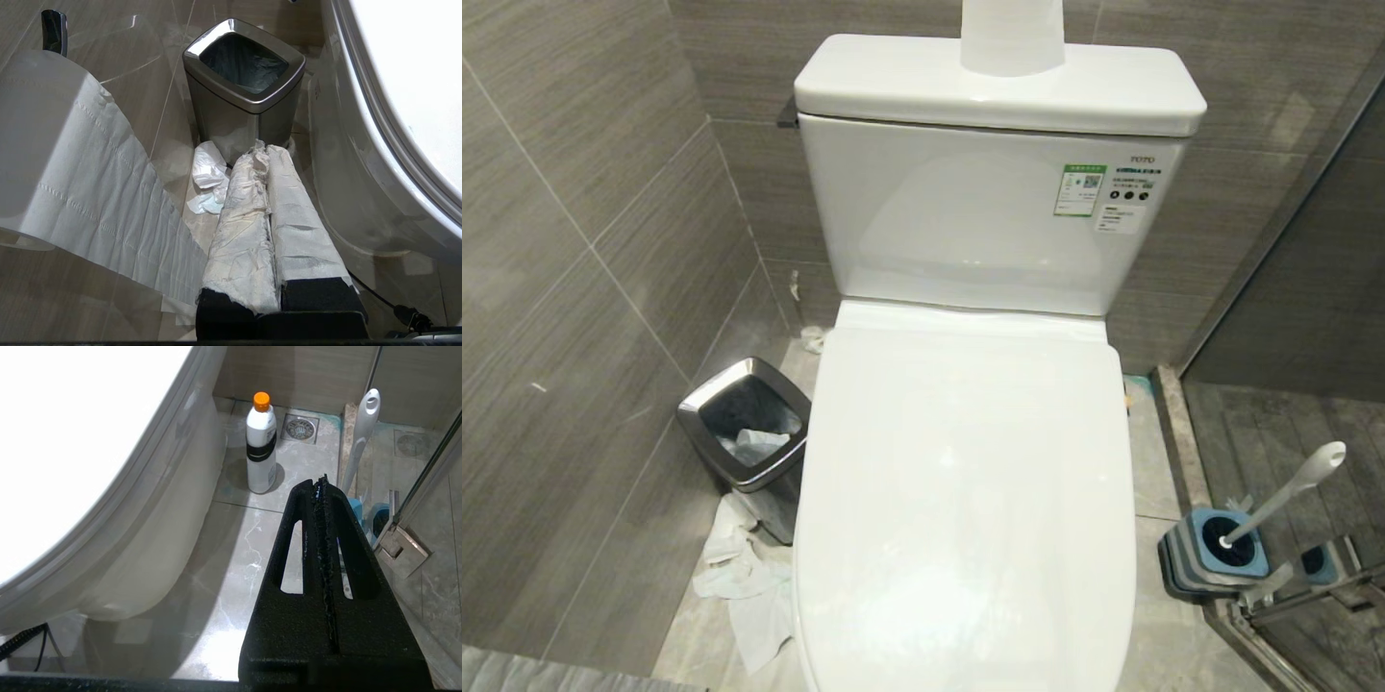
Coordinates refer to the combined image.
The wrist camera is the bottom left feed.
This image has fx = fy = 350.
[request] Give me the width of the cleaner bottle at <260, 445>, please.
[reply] My estimate is 6.4 cm.
